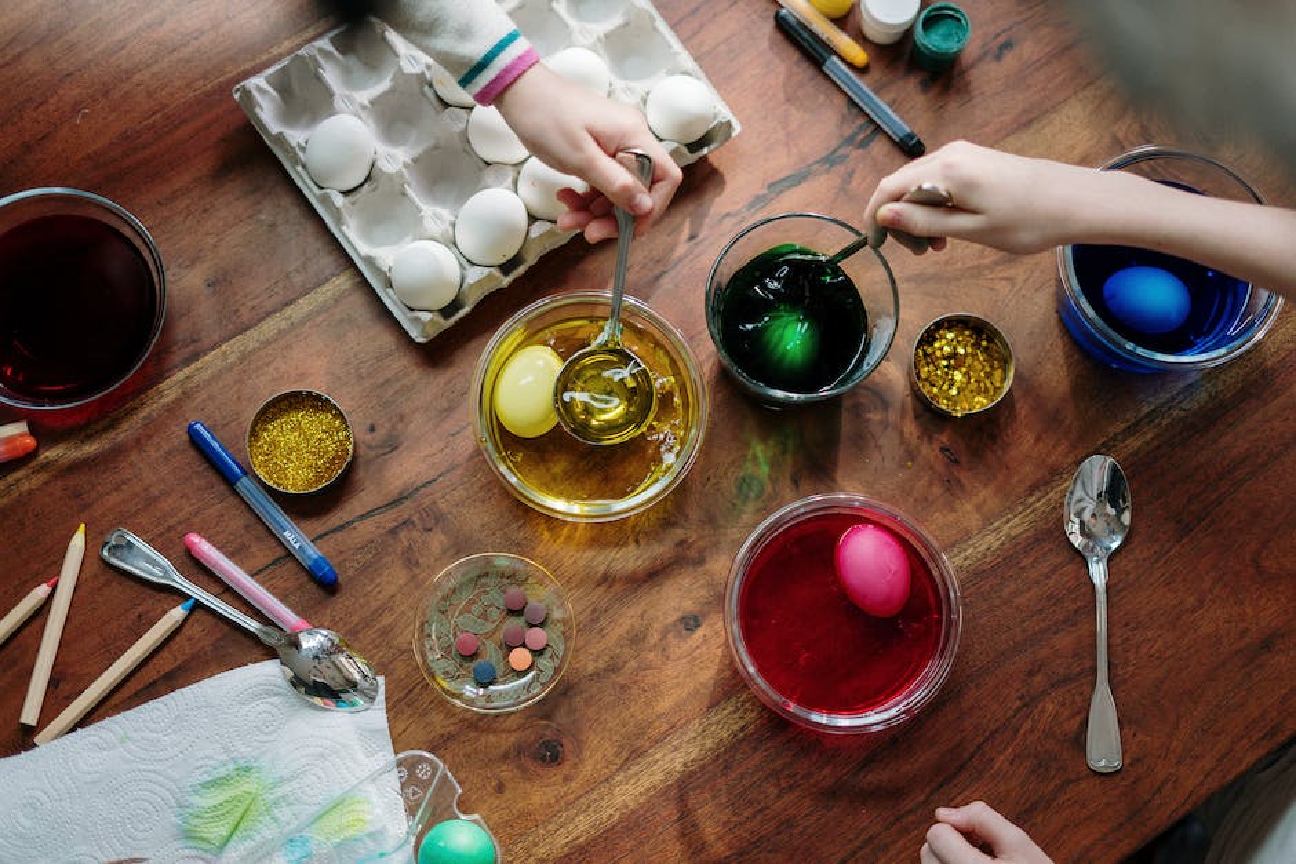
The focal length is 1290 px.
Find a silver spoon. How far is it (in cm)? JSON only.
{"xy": [1096, 543], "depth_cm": 77.1}
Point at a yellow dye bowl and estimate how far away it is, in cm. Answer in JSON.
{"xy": [571, 458], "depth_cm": 77.6}
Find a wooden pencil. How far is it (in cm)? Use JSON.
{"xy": [54, 629], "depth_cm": 75.3}
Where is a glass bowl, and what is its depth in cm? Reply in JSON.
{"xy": [832, 629], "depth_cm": 75.9}
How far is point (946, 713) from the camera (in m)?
0.766
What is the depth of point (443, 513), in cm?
77.0
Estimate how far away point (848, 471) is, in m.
0.781
